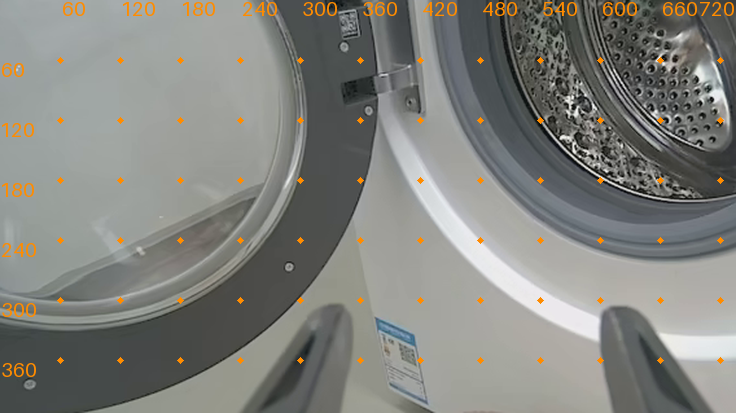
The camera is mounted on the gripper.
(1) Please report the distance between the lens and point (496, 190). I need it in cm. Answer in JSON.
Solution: {"answer_cm": 52.7}
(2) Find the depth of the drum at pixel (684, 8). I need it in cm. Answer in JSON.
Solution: {"answer_cm": 67.6}
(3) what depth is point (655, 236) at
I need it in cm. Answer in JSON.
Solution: {"answer_cm": 43.4}
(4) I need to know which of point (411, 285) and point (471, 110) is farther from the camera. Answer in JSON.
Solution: {"answer": "point (411, 285)"}
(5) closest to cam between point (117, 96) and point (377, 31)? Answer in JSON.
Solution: {"answer": "point (117, 96)"}
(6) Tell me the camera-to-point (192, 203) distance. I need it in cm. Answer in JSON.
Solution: {"answer_cm": 45.5}
